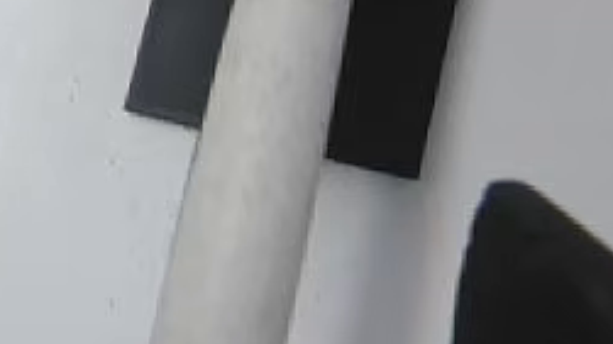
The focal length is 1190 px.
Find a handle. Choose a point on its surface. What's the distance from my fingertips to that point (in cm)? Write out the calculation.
Where the fingertips would meet: pixel (156, 289), depth ≈ 12.1 cm
Handle: pixel (221, 333), depth ≈ 16.5 cm
Forward = object depth - fingertip depth = 16.5 - 12.1 = 4.4 cm
Right of the fingertips ≈ 0.8 cm
Down from the fingertips ≈ 1.5 cm
Straight-line distance = √(forward² + right² + down²) = √(4.4² + 0.8² + 1.5²) = 4.7 cm
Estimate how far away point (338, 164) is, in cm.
31.1
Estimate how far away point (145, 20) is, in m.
0.320
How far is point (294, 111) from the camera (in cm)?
17.4
